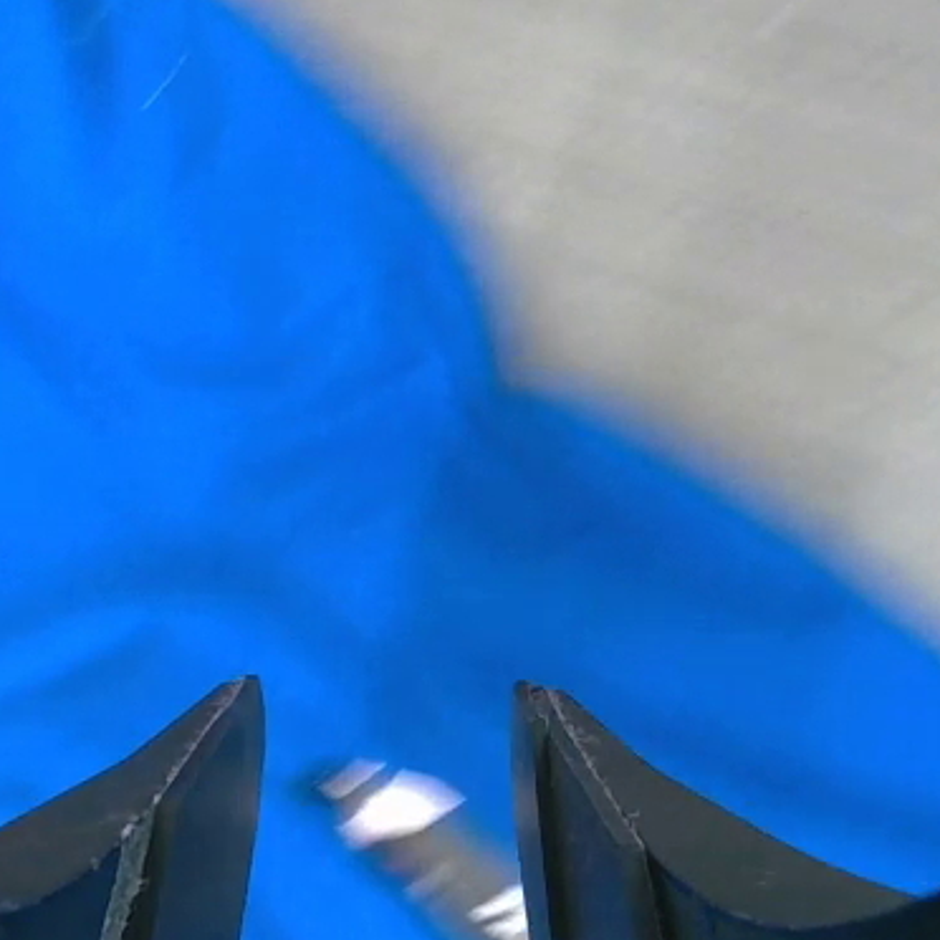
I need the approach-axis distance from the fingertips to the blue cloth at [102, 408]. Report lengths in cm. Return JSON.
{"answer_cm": 12.0}
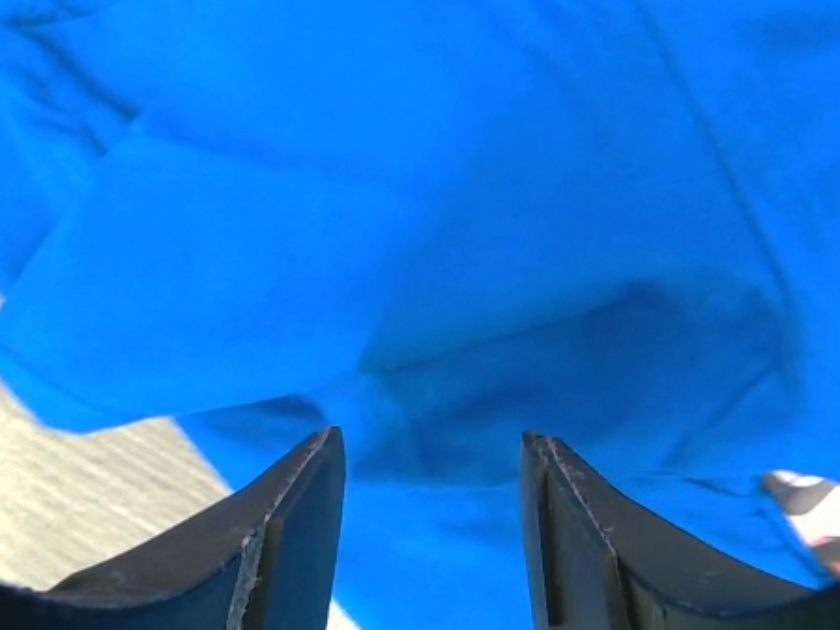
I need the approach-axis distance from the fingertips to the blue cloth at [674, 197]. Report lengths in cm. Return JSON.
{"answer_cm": 3.9}
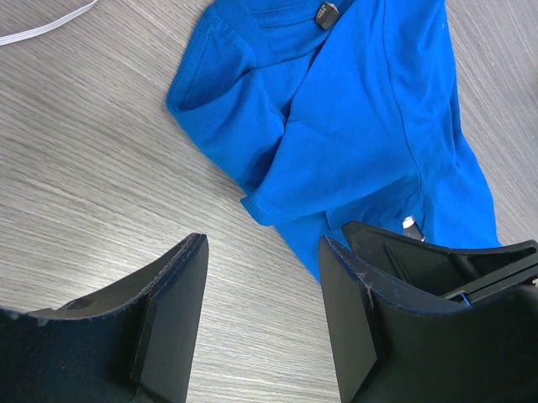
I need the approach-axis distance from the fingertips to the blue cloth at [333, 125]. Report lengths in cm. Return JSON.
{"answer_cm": 12.7}
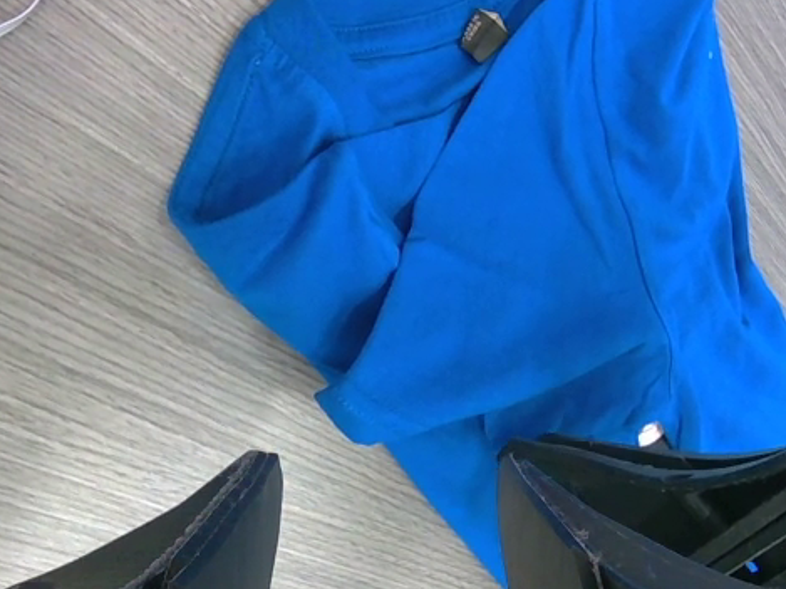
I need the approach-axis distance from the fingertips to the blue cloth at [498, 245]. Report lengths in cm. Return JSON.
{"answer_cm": 13.0}
